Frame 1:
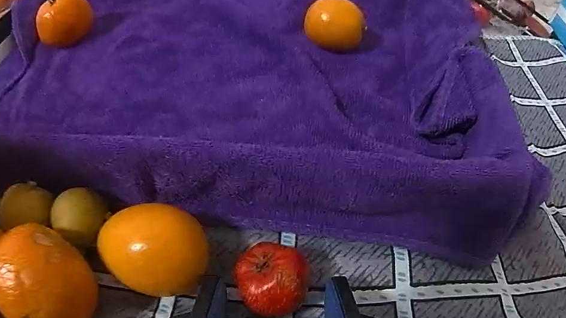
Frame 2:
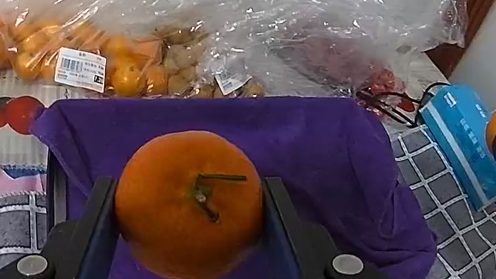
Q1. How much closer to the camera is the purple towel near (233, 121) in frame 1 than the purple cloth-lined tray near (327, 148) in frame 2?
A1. 24.2 cm

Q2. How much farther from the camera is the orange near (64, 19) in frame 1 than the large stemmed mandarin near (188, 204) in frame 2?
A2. 10.5 cm

